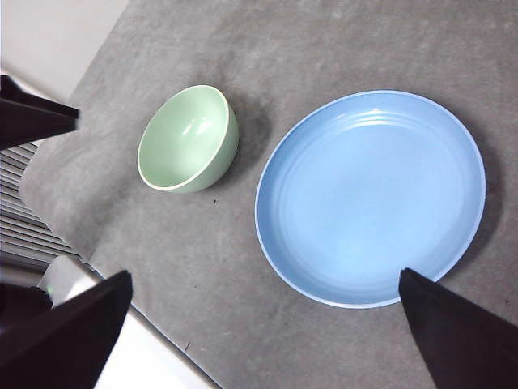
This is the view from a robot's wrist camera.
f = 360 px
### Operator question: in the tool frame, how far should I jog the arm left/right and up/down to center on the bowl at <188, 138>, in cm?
10.3 cm left, 3.5 cm down

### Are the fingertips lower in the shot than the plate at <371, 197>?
Yes

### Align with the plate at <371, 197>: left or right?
Right

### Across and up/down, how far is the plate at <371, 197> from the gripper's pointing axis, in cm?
9.5 cm right, 5.0 cm down

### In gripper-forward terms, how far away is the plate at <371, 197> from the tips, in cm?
20.1 cm

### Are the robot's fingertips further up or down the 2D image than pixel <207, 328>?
Up

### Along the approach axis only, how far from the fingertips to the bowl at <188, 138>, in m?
0.376 m

